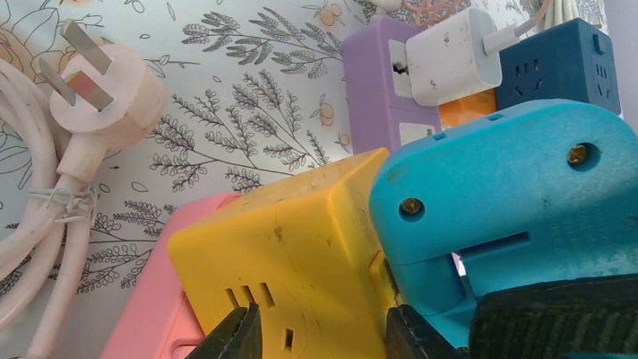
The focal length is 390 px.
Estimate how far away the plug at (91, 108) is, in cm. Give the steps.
True span ≈ 3.9 cm
Edges: (45, 79), (141, 139)
Span in the image = √((141 - 45)² + (139 - 79)²) = 113 px
Depth = focal length × true span / span in the image = 390 × 3.9 / 113 = 13.5 cm
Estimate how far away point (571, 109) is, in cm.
8.1
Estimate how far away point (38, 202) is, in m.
0.127
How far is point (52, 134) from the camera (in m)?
0.135
